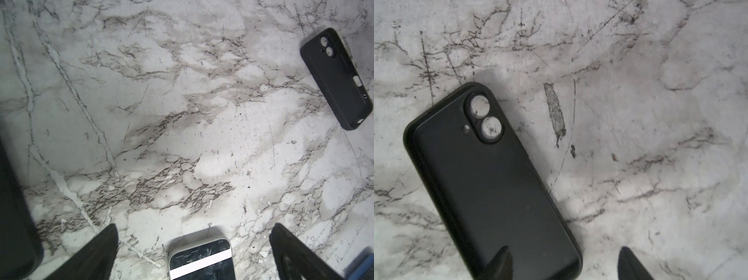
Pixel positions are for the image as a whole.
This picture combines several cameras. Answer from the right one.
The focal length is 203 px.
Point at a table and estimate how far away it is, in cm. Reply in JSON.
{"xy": [723, 127], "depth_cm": 14.8}
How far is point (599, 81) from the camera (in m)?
0.154
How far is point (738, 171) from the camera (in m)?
0.146
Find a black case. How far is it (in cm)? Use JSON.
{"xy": [488, 189], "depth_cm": 15.2}
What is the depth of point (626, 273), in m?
0.083
